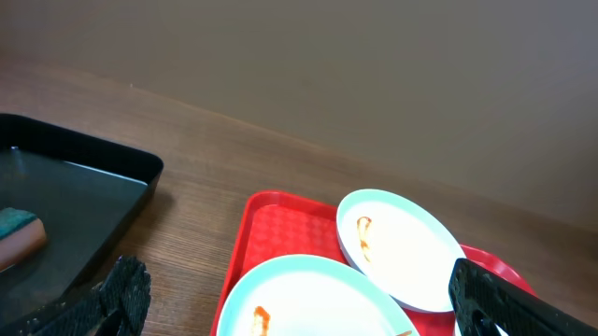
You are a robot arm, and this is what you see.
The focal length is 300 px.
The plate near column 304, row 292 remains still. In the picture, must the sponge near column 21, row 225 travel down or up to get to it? Down.
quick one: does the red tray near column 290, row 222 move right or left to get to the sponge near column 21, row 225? Left.
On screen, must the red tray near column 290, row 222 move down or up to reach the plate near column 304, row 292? Down.
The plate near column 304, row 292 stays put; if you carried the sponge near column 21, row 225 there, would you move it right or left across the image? Right.
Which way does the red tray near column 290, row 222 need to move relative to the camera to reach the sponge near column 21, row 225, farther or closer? Closer.
